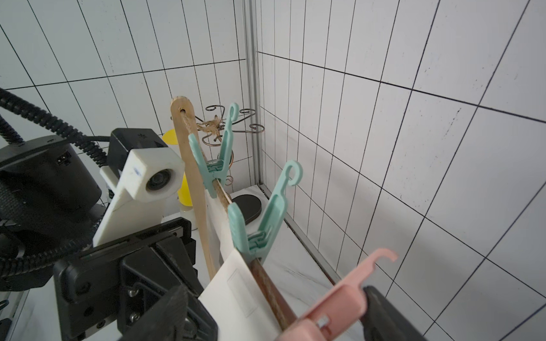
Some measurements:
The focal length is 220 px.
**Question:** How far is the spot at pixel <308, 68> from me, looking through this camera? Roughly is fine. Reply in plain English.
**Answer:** Looking through the camera, the spot at pixel <308, 68> is about 19 in away.

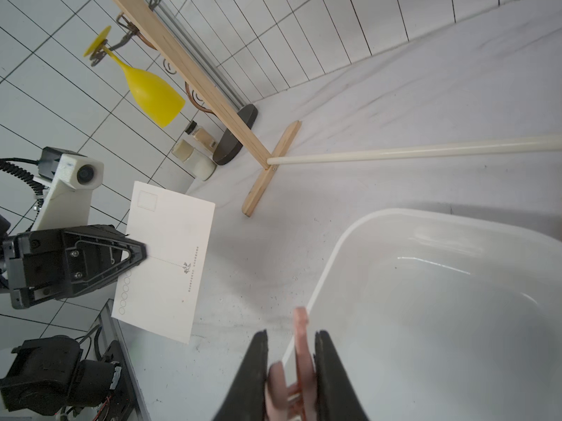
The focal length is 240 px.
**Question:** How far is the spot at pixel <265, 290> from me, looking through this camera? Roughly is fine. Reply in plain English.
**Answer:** Looking through the camera, the spot at pixel <265, 290> is about 13 in away.

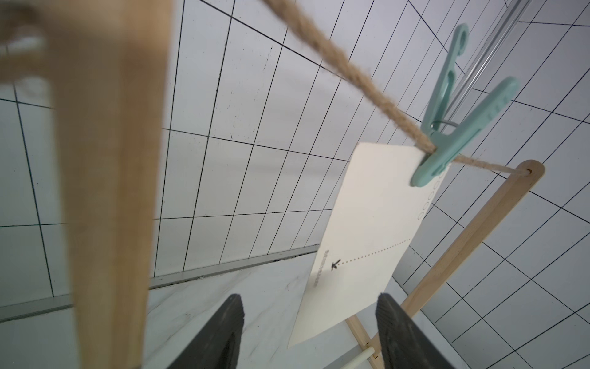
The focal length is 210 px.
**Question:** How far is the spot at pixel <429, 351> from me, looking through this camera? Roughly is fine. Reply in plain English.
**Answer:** Looking through the camera, the spot at pixel <429, 351> is about 2 in away.

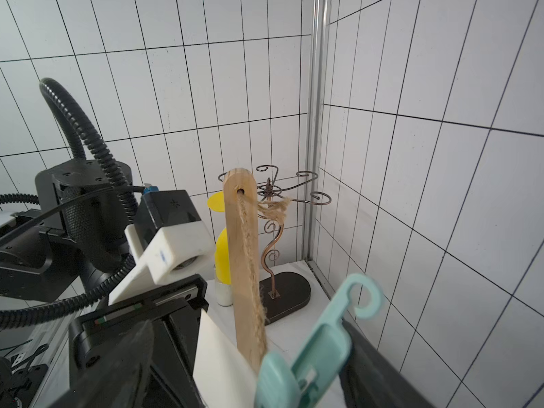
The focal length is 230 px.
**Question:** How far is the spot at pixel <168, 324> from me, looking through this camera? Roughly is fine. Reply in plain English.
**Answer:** Looking through the camera, the spot at pixel <168, 324> is about 6 in away.

